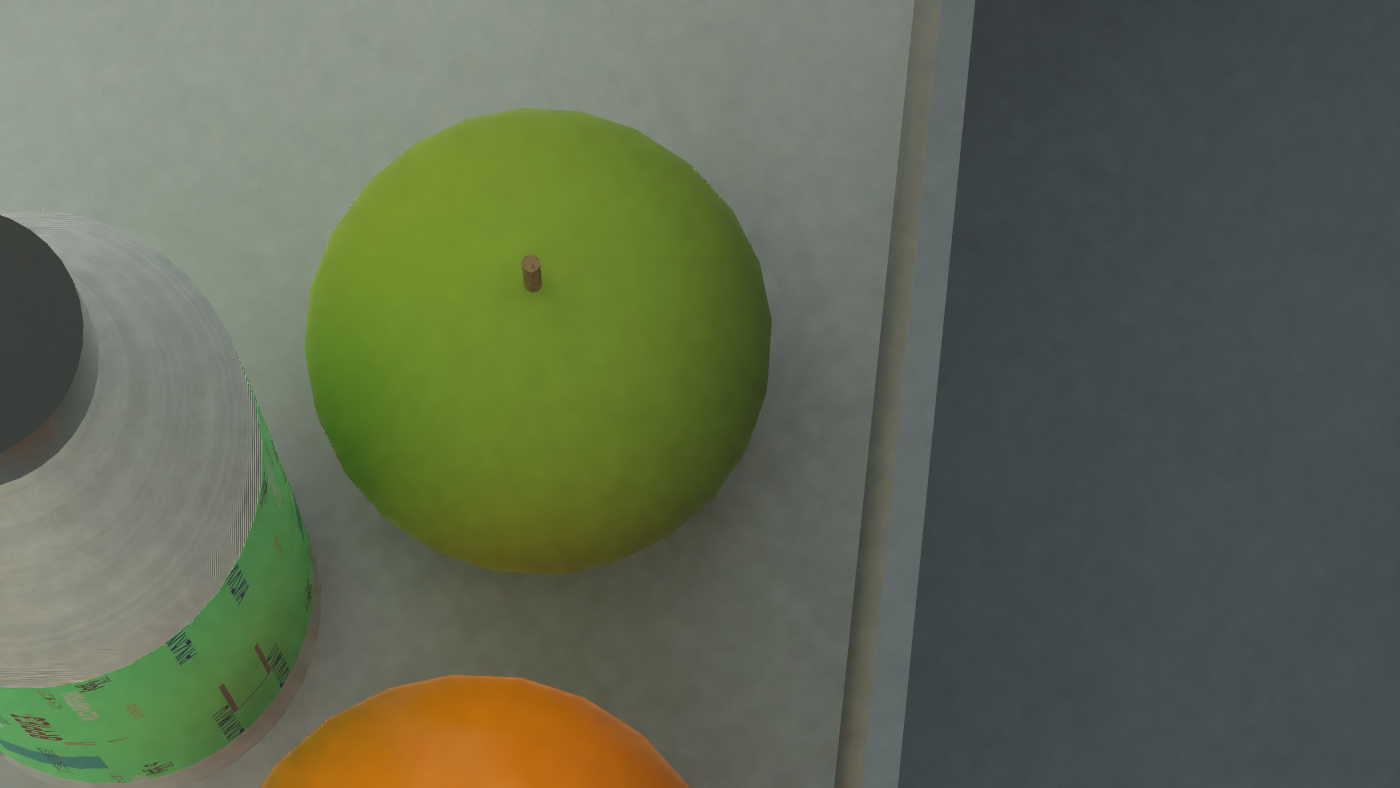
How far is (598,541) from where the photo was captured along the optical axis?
57.0 centimetres

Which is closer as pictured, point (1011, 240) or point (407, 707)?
point (407, 707)

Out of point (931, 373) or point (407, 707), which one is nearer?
point (931, 373)

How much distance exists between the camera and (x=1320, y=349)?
2.018 ft

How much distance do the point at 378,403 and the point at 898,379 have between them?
0.09 metres

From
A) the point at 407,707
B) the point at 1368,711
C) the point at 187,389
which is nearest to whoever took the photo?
the point at 187,389

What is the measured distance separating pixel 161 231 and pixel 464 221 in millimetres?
80

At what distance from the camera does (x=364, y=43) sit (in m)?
0.63

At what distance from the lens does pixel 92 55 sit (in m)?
0.63

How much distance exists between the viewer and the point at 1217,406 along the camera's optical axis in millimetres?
613

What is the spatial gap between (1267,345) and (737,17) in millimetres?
97

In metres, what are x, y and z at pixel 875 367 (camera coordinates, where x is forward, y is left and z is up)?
(0.617, -0.027, 0.004)

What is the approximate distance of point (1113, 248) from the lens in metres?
0.62

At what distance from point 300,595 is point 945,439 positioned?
0.10m

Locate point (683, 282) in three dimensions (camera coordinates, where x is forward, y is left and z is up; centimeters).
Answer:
(56.1, 0.2, 1.6)

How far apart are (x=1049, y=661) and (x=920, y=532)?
0.12 metres

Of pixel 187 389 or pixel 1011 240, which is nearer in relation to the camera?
pixel 187 389

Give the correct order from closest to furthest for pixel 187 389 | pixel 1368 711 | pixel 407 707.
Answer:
pixel 187 389
pixel 407 707
pixel 1368 711

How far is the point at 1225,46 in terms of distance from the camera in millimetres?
627

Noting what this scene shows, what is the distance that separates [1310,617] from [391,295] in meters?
0.15

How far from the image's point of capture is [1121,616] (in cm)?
60.5

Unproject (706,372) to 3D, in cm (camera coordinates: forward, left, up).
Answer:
(56.3, -0.1, 0.3)

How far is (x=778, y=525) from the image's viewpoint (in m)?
0.61
